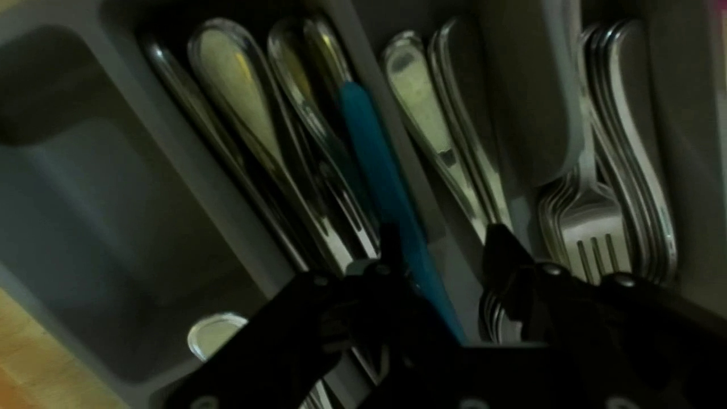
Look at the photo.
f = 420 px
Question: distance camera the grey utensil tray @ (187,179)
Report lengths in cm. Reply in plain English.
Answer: Close to 12.8 centimeters.

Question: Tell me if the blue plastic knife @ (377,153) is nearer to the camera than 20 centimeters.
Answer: yes

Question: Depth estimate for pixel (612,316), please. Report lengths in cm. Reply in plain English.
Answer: 11.4 centimeters or so.

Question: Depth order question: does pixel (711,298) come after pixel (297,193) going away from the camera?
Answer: yes

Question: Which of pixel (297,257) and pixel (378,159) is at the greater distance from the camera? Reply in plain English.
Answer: Pixel (297,257) is further away.

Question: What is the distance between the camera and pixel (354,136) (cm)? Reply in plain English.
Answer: 13.9 centimeters from the camera.

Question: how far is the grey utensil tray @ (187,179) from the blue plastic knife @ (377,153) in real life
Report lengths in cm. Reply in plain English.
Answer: roughly 6.1 centimeters

